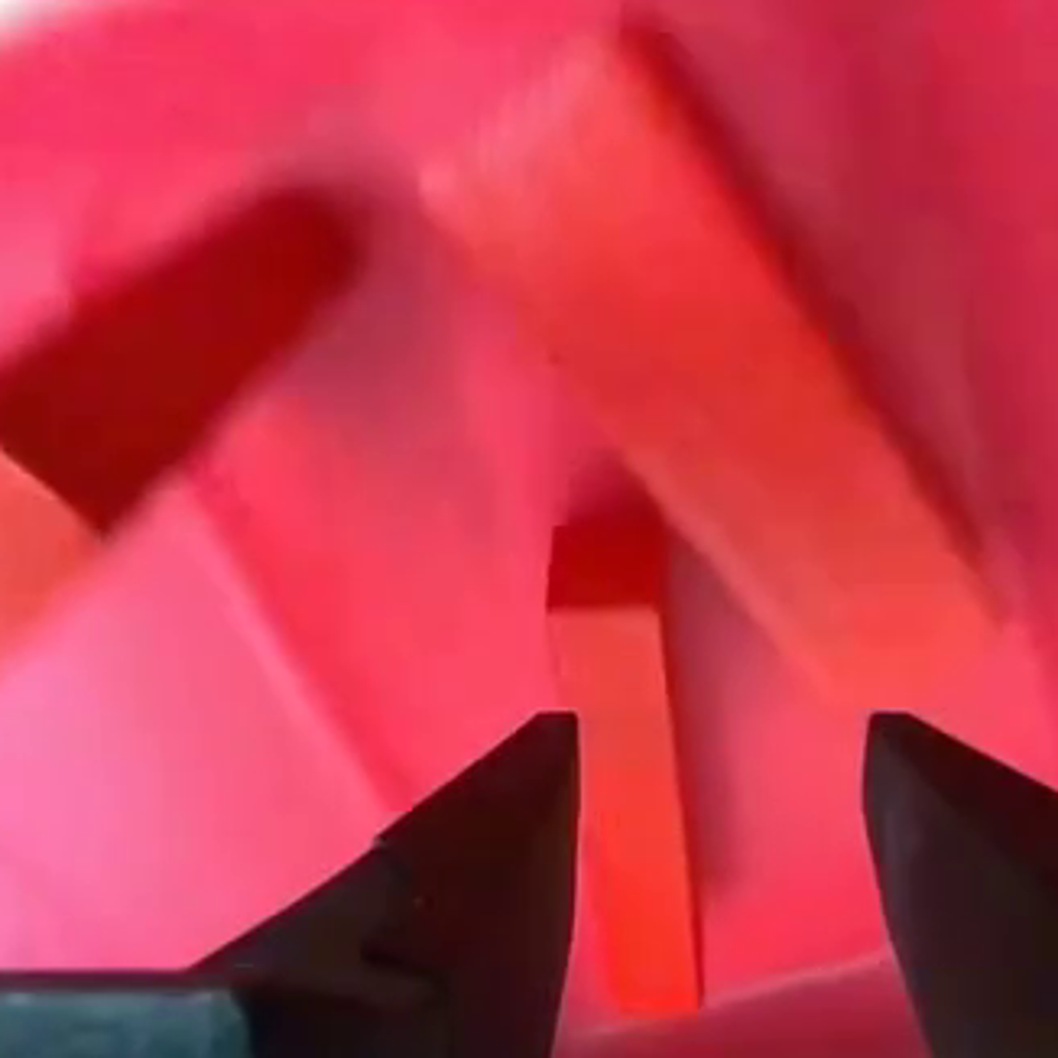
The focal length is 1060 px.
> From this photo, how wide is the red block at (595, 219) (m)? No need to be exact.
0.03
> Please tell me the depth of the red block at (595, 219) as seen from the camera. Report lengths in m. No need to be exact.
0.11
